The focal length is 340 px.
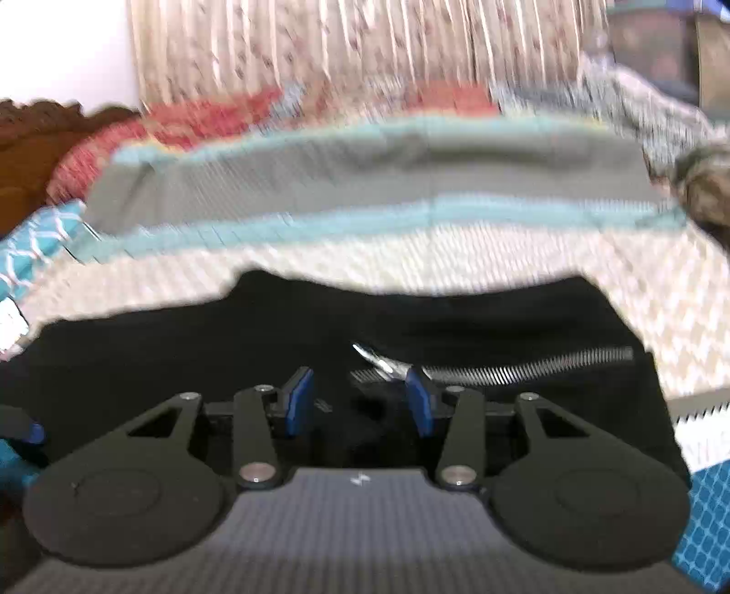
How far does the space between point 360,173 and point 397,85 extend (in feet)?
1.676

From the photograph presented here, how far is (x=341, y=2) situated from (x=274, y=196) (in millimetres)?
914

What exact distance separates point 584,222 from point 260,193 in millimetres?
582

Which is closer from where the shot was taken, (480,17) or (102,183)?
(102,183)

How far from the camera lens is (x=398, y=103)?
85.5cm

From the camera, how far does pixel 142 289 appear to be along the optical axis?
1.433 feet

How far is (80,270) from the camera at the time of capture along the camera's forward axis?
573 mm

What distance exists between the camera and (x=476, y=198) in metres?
0.481

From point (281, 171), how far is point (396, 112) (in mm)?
380

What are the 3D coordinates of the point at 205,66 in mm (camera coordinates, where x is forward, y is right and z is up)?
(1085, -677, 962)

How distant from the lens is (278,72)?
3.604ft

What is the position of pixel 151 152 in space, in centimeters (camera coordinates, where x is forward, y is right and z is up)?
(74.5, -59.1, 39.1)

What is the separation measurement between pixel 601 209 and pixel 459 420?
19.45 inches

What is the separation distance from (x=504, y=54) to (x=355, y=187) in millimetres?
927

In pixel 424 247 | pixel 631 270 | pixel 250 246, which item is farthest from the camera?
pixel 250 246

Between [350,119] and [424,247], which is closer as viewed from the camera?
[424,247]

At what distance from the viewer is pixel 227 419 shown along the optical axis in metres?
0.080

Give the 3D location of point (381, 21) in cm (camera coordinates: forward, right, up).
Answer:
(93.3, 6.1, 98.2)

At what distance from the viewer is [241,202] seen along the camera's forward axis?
63.3 cm

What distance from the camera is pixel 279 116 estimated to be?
0.912 metres

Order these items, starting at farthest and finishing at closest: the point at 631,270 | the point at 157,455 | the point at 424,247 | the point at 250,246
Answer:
the point at 250,246, the point at 424,247, the point at 631,270, the point at 157,455

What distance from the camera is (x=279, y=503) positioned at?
0.160 feet

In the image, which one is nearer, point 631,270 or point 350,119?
point 631,270
